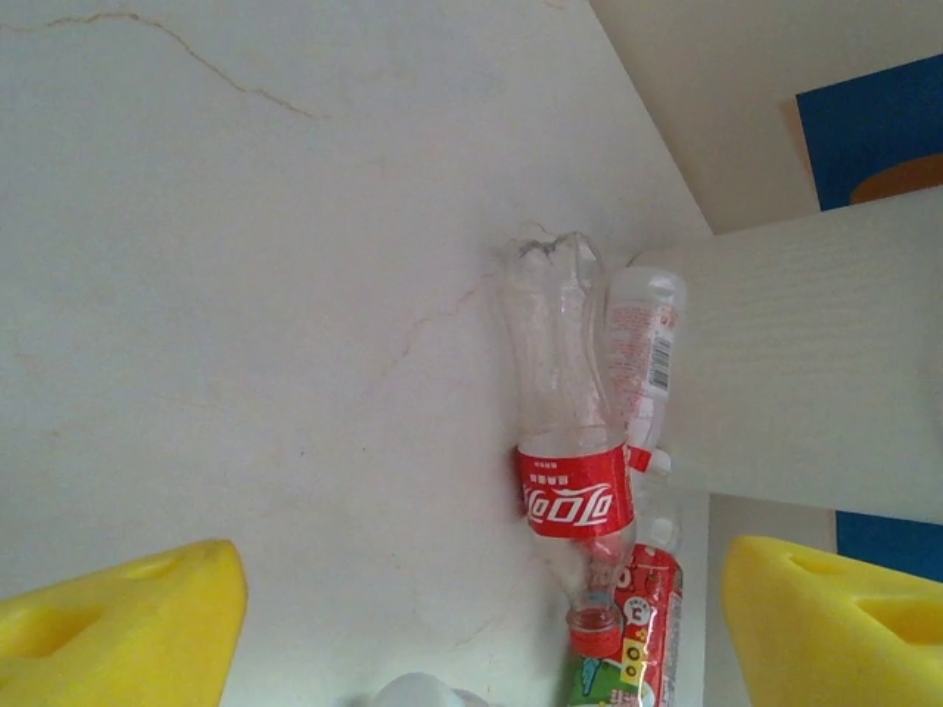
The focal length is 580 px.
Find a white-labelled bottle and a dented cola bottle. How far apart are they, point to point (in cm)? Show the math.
White-labelled bottle: pixel (644, 346), depth ~ 39.7 cm
Dented cola bottle: pixel (568, 488), depth ~ 30.6 cm
Difference across the image ~ 10.1 cm
Depth difference = 39.7 - 30.6 = 9.1 cm
Straight-line distance = sqrt(difference across the image**2 + depth difference**2) = sqrt(10.1**2 + 9.1**2) = 13.6 cm
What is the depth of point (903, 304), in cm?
34.7
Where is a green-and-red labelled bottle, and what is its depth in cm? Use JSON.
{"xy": [649, 635], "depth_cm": 35.6}
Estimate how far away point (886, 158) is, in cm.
61.6
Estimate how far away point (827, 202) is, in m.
0.700
